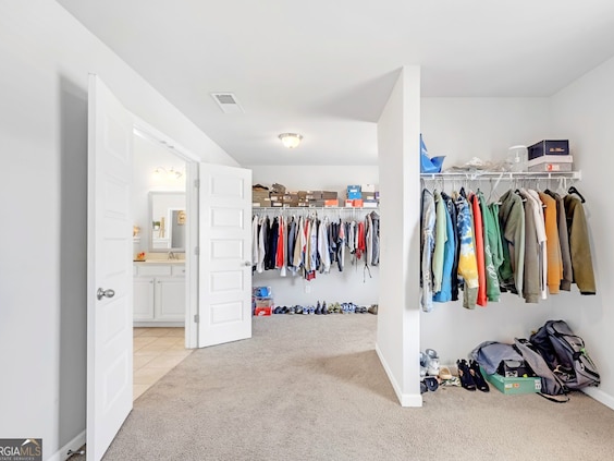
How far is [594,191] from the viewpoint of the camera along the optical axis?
2304 millimetres

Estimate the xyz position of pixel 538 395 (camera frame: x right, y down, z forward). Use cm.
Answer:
(182, 129, 239)

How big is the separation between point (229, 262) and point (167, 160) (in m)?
2.27

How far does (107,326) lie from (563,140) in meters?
3.66

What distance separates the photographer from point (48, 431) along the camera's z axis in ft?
5.53

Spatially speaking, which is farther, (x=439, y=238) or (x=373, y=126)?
(x=373, y=126)

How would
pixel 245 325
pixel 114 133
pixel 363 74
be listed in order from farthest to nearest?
1. pixel 245 325
2. pixel 363 74
3. pixel 114 133

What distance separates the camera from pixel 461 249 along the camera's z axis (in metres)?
2.23

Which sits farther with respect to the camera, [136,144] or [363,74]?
[136,144]

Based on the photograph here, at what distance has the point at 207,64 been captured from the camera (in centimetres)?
239

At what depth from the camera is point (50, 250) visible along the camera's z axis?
5.61 feet

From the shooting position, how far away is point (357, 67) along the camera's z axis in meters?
2.36

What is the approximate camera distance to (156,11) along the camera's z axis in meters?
1.84

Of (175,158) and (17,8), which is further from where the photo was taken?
(175,158)

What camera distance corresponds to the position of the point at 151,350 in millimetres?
3644

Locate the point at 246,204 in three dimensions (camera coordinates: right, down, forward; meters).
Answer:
(-0.76, -0.34, 4.10)

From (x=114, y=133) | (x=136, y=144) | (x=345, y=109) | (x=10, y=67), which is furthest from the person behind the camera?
(x=136, y=144)

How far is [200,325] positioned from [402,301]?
2385 mm

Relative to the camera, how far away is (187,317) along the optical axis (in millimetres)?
3704

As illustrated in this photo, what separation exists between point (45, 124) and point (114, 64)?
0.84m

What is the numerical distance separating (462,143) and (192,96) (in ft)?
8.18

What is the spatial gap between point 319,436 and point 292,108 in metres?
2.77

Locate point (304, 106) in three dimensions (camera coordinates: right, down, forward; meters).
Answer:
(-0.02, -1.21, 3.10)
